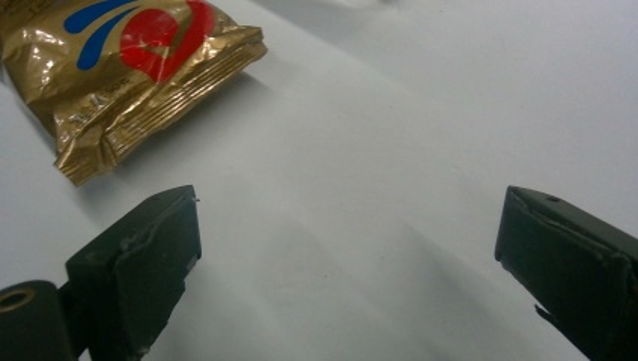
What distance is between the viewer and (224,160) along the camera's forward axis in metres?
0.142

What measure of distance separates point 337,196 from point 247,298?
5.2 cm

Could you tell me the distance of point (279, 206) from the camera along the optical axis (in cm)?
13.2

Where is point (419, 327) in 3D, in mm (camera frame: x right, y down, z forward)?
(35, 50, 112)

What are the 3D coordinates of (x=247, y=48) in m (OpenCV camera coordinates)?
(-0.030, -0.058, 0.141)

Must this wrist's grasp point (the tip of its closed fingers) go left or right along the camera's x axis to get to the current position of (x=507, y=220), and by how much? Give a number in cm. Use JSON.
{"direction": "right", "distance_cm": 4.0}

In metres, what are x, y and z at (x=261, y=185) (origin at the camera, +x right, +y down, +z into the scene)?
(-0.024, 0.002, 0.136)

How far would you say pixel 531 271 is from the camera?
0.077 metres

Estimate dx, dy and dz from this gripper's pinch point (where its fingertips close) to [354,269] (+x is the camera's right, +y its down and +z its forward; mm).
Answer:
(4, 24, 8)

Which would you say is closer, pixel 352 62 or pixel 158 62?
pixel 158 62

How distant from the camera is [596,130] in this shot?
15.3 cm

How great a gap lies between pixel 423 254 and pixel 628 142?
11.7cm

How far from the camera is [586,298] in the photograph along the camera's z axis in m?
0.065

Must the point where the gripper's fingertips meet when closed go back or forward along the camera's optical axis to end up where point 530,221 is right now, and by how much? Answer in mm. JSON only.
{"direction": "back", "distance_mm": 36}

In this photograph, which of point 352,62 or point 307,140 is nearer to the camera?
point 307,140

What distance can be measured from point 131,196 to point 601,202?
0.645ft

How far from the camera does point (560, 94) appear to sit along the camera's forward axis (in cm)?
16.3

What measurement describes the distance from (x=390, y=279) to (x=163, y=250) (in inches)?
3.15

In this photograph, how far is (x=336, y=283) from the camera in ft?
0.388

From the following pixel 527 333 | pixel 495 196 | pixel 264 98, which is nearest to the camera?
pixel 527 333

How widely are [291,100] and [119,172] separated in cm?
8.2

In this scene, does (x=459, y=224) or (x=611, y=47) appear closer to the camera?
(x=459, y=224)

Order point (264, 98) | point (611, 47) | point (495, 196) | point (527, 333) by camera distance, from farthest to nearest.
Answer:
point (611, 47) > point (264, 98) > point (495, 196) > point (527, 333)

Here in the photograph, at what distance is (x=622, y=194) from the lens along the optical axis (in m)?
0.138

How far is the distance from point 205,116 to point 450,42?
0.136 m

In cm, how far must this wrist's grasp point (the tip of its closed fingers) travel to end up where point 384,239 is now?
2.6

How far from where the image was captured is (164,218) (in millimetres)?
73
